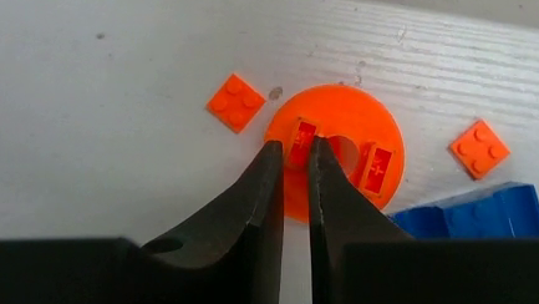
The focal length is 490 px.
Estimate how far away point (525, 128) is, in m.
0.18
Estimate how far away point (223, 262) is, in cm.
7.2
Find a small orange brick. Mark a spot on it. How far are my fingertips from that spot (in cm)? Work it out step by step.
Where the fingertips would meet: at (298, 150), depth ≈ 14.9 cm
Small orange brick: at (478, 148), depth ≈ 17.9 cm
Forward = object depth - fingertip depth = 17.9 - 14.9 = 3.0 cm
Right of the fingertips ≈ 6.4 cm
Down from the fingertips ≈ 0.3 cm
Distance = sqrt(forward^2 + right^2 + down^2) = sqrt(3.0^2 + 6.4^2 + 0.3^2) = 7.1 cm
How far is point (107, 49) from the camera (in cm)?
18.5
